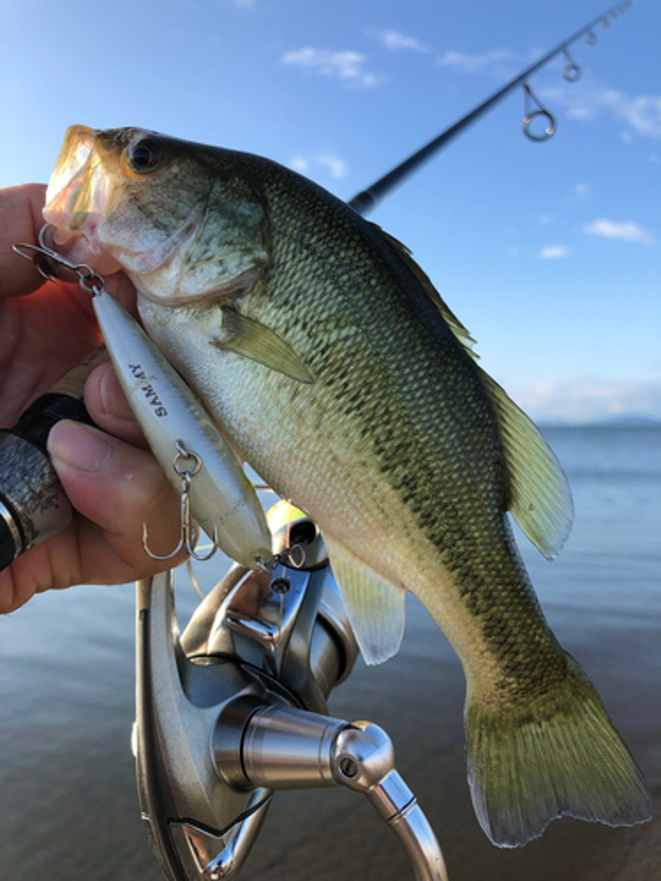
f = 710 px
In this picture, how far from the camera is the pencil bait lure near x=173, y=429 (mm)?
Approximately 193 mm.
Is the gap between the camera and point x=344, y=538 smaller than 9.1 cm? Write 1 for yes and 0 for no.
0
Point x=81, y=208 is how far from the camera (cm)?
Close to 21.3 cm.
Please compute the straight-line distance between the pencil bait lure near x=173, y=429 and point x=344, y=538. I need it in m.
Roughly 0.064 m.
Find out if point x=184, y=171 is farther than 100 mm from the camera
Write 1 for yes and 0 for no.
1
